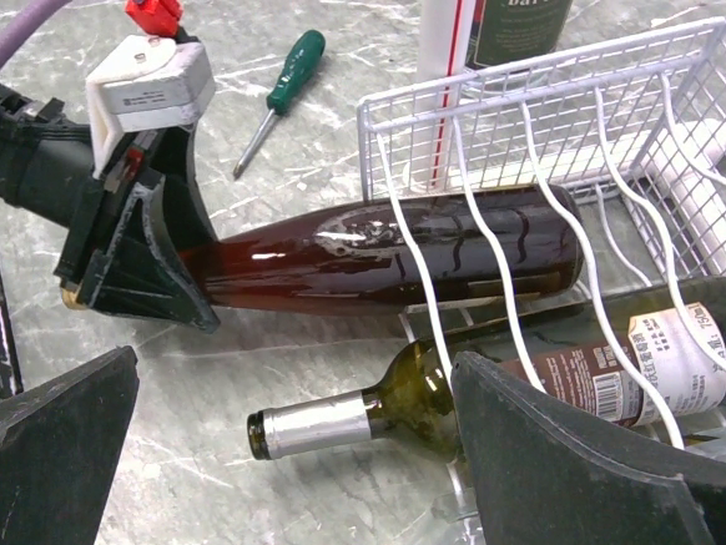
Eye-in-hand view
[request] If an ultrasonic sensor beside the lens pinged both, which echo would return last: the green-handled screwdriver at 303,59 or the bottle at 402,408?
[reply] the green-handled screwdriver
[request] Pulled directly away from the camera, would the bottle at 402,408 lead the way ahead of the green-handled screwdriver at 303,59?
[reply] no
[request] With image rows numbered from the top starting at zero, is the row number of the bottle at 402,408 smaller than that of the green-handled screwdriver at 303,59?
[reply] no
